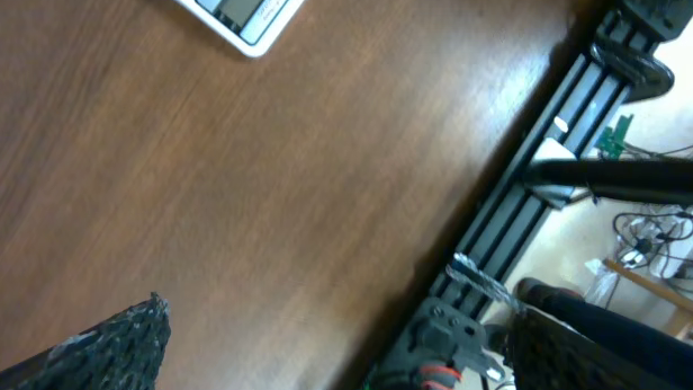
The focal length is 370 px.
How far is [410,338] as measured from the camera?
0.32m

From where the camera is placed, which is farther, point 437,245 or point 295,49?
point 437,245

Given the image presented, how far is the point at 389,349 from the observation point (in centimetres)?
31.6

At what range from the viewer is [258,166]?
0.31 meters

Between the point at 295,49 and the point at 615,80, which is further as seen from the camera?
the point at 615,80

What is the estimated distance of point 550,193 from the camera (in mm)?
324

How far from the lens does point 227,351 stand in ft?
1.06

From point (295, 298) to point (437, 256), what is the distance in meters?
0.14

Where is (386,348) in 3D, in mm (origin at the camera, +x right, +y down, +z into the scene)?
(36, 139, 330)

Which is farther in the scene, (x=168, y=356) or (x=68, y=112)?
(x=168, y=356)

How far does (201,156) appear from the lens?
0.30 m

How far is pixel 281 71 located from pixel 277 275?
0.17 meters

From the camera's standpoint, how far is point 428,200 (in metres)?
0.34

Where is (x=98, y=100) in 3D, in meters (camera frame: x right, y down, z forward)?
(-0.199, -0.075, 0.290)

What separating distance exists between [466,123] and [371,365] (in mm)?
240

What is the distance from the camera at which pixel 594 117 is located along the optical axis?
33.0 centimetres

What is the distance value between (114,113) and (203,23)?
0.10 m

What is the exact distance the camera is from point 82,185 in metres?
0.29

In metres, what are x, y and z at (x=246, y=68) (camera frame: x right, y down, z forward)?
(-0.083, -0.105, 0.303)

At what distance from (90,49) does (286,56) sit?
154 mm

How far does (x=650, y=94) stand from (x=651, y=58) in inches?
1.35
